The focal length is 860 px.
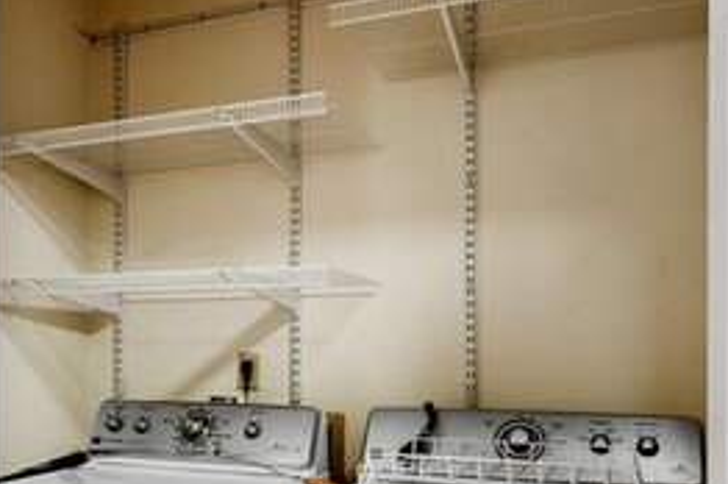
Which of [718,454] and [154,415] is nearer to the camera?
[718,454]

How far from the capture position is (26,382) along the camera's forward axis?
90.8 inches

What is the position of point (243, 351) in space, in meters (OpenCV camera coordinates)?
(-0.36, 0.32, 2.48)

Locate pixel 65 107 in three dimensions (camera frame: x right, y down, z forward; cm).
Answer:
(-93, -41, 262)

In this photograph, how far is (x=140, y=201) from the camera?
2670 millimetres

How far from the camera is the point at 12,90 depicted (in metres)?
2.39

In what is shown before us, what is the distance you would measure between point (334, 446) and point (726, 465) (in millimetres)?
1343

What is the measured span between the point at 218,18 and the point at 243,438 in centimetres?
128

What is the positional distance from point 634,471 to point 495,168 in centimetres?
88

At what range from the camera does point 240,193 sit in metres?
2.57

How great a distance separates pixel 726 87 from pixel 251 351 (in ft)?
5.18

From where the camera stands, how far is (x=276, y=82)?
8.51 feet

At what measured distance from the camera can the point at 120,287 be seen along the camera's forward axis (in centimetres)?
210

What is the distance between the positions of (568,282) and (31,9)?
169cm

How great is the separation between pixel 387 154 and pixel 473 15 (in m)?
0.41

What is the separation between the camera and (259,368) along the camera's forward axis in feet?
8.09

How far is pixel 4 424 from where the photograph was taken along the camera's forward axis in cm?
219

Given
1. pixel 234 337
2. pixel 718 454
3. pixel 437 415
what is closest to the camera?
pixel 718 454

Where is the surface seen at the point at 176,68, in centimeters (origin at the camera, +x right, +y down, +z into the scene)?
(-59, -53, 271)

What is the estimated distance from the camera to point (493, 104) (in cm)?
240

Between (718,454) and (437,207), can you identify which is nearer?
(718,454)

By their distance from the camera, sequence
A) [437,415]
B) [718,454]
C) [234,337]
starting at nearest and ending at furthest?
[718,454] → [437,415] → [234,337]
